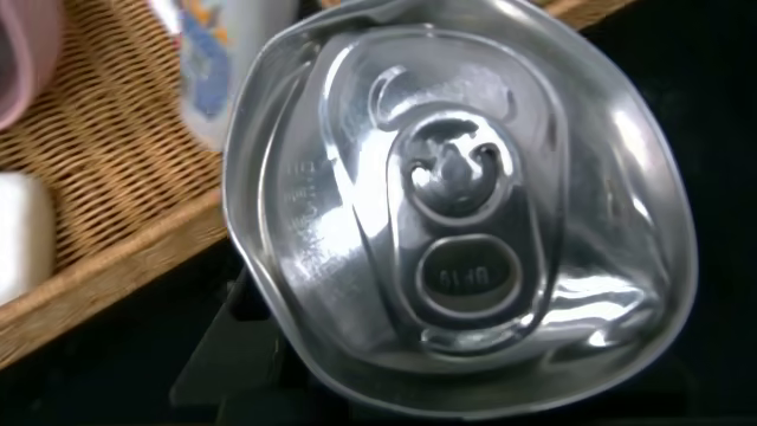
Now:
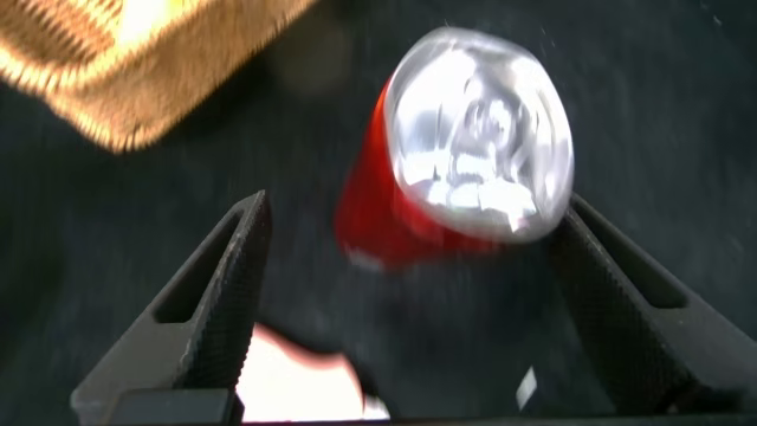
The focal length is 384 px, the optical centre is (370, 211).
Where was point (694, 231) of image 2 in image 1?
out of view
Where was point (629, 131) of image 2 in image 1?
out of view
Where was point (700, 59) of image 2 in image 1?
out of view
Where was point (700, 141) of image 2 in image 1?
out of view
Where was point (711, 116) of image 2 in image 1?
out of view
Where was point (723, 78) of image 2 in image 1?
out of view
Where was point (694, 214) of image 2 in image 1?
out of view
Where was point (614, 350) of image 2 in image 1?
on the gripper
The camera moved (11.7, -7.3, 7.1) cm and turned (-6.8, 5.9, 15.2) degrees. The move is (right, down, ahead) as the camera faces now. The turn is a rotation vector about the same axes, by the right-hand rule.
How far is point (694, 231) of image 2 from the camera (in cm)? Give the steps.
Match in image 1: out of view, so can't triangulate
Estimated depth ≈ 28.6 cm
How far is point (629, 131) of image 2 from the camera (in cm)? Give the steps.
Match in image 1: out of view, so can't triangulate
Estimated depth ≈ 29.4 cm
